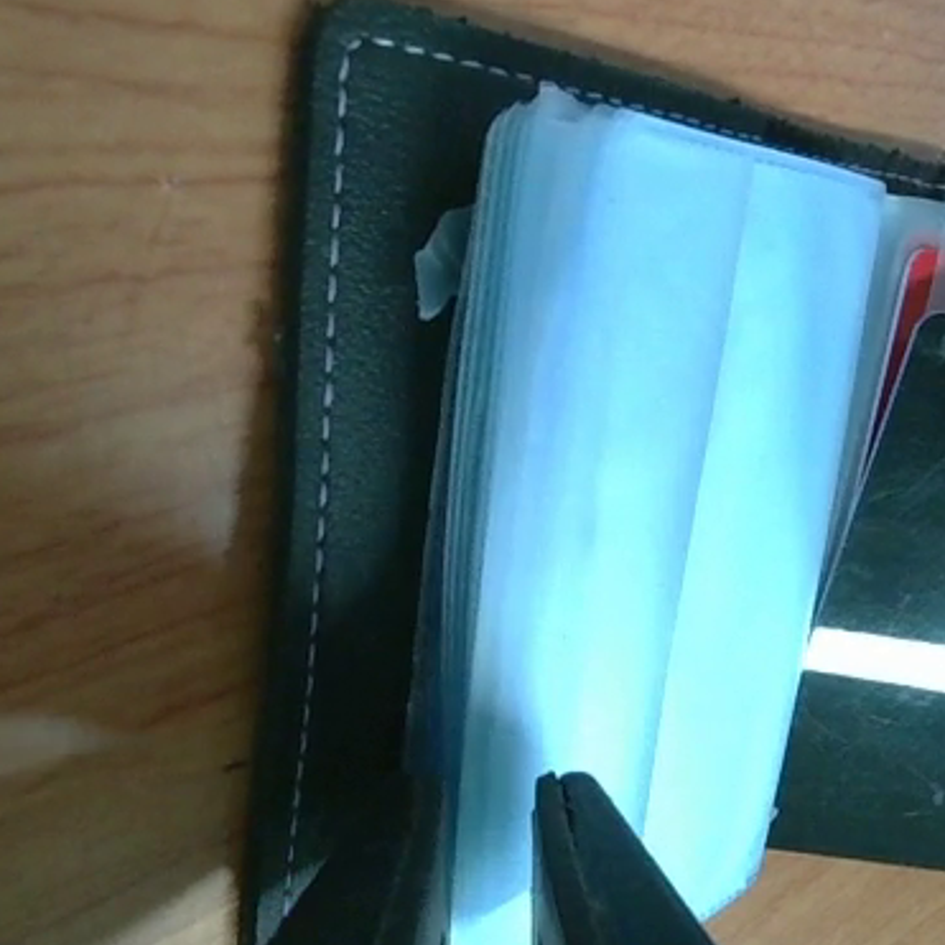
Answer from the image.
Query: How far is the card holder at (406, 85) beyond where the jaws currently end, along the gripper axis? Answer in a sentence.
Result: Only counting the approach direction, the card holder at (406, 85) is forward of the fingertip plane by 1.8 centimetres.
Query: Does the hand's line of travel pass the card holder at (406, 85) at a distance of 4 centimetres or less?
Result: No.
